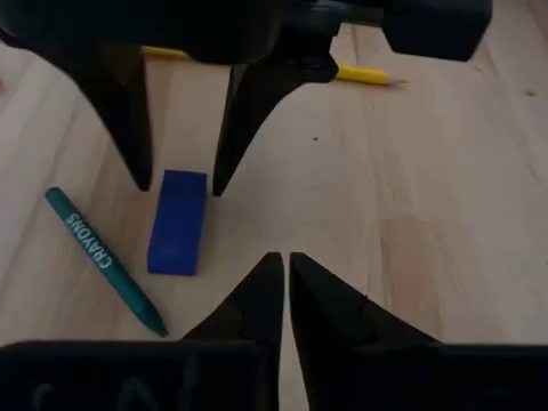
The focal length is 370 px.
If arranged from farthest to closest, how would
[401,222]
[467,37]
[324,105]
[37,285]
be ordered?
[324,105] > [401,222] > [37,285] > [467,37]

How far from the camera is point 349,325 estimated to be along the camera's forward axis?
0.064 m

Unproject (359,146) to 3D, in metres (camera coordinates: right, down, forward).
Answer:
(0.046, -0.032, 0.202)

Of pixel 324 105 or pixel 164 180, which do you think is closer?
pixel 164 180

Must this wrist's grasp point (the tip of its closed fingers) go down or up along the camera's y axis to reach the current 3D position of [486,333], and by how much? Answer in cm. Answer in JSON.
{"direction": "down", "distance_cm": 3.4}

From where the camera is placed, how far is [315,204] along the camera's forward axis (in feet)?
0.594

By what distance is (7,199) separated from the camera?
0.168m

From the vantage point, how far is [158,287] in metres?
0.154

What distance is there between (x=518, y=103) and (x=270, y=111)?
181 mm

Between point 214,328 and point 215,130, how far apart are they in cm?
15.2

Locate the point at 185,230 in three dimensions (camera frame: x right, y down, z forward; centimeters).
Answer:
(-3.9, 1.1, 16.0)

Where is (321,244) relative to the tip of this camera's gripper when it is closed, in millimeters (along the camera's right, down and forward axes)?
(16, -2, 61)

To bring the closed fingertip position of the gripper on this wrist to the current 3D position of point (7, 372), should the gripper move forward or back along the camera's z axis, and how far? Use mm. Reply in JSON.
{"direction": "back", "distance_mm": 77}

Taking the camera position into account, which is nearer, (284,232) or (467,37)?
(467,37)

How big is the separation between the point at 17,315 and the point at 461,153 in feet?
0.744

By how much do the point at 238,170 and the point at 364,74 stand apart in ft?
0.333

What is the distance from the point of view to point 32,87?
0.673 ft

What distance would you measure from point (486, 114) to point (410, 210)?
9.0 cm

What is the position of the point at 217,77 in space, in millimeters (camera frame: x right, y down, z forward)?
(-34, -77, 221)

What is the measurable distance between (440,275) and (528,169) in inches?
3.48

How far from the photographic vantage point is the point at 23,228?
0.161 metres

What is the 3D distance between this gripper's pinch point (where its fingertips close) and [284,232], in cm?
6.3

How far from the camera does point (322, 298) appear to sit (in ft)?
0.248

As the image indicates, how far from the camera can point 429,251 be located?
173 mm

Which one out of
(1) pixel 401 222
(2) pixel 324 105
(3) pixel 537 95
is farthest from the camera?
(3) pixel 537 95

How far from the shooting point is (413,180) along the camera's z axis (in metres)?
0.194

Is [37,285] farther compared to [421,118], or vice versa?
[421,118]
